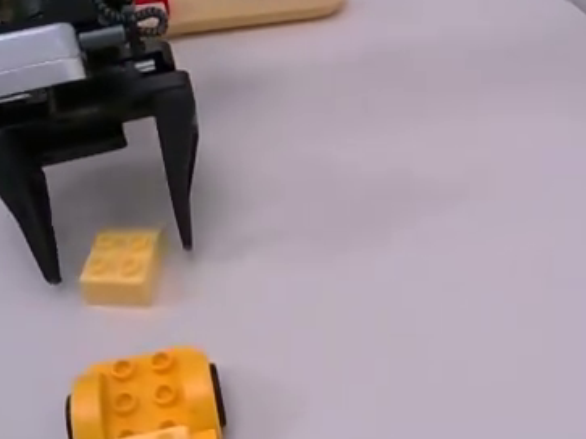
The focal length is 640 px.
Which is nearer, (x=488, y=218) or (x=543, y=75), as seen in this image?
(x=488, y=218)

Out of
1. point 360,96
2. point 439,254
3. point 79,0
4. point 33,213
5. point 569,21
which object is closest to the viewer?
point 79,0

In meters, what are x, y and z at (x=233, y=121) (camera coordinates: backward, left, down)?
(-0.429, 0.041, -0.066)

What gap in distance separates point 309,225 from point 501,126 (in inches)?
6.28

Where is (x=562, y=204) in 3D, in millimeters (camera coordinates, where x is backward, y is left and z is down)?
(-367, -156, -9)

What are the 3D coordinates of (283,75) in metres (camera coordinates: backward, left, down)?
(-0.471, 0.007, -0.108)

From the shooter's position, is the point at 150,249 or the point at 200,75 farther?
the point at 200,75

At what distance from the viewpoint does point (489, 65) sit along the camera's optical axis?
0.479m

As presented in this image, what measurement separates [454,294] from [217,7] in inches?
13.66

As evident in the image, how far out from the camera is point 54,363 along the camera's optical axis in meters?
0.293

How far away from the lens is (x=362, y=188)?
1.243 ft

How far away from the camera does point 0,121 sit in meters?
0.293

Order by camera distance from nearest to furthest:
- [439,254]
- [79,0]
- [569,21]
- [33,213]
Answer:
[79,0], [33,213], [439,254], [569,21]

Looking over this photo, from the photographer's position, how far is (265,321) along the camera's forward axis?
0.310 meters

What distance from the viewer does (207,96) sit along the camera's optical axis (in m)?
0.452

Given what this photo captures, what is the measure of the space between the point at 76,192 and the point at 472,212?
0.764 feet

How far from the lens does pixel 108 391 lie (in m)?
0.255

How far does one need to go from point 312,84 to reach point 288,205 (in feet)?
0.426

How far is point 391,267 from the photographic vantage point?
33.4cm

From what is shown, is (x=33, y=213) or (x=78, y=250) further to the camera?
(x=78, y=250)

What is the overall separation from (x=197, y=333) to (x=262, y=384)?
0.042 m

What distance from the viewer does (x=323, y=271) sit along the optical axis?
1.088 ft

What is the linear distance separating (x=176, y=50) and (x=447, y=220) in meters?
0.264
